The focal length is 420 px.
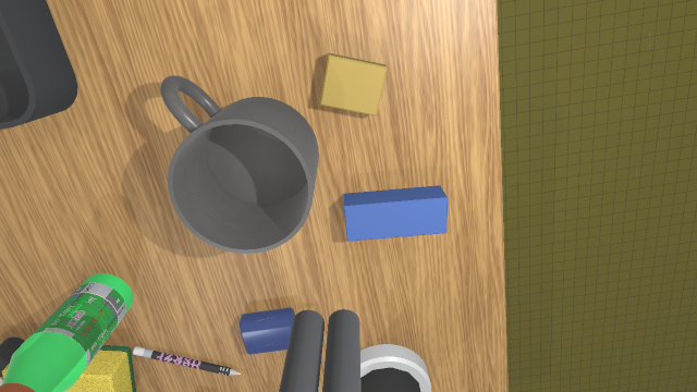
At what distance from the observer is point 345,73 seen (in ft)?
0.99

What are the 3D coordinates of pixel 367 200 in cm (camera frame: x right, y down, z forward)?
(1.5, 0.4, 34.1)

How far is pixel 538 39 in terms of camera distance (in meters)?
0.90

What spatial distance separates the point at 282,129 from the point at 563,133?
0.89 metres

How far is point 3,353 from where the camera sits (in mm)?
393

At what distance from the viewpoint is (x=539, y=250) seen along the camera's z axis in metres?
1.09

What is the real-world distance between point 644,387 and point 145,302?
1.47m

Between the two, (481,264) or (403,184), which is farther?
(481,264)

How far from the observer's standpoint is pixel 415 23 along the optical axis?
1.019ft

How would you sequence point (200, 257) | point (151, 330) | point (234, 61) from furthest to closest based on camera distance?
point (151, 330) > point (200, 257) > point (234, 61)

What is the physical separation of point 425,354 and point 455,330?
41 mm

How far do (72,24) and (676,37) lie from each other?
109.6 centimetres

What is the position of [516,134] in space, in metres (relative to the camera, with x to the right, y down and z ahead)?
(0.386, -0.141, 0.975)

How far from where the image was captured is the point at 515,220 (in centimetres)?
105.8

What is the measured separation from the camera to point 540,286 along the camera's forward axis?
113.5 centimetres

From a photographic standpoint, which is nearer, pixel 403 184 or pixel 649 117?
pixel 403 184

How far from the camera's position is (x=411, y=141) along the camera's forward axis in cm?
34.4
